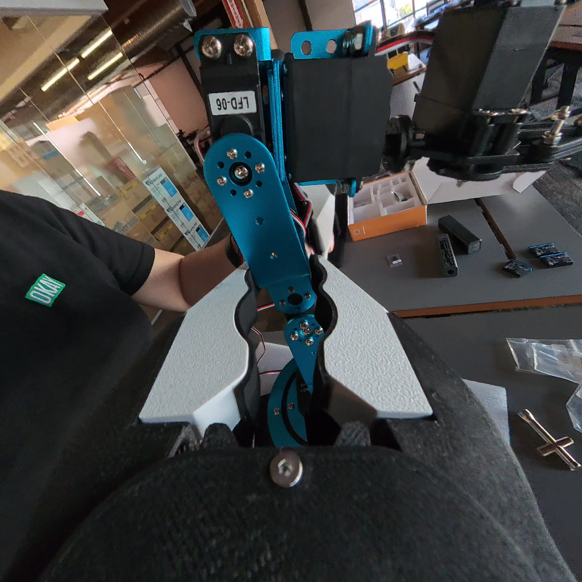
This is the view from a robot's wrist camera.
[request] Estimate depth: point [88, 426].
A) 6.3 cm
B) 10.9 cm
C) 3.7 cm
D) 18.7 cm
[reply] A) 6.3 cm
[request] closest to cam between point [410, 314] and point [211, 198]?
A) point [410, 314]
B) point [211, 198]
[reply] A) point [410, 314]
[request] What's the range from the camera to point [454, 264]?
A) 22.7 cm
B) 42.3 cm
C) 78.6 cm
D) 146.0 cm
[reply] C) 78.6 cm
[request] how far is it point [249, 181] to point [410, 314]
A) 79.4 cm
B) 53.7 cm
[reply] A) 79.4 cm
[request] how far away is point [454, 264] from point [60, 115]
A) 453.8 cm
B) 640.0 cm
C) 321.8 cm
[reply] C) 321.8 cm
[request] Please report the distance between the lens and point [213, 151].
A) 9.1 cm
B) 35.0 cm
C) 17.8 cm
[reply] A) 9.1 cm
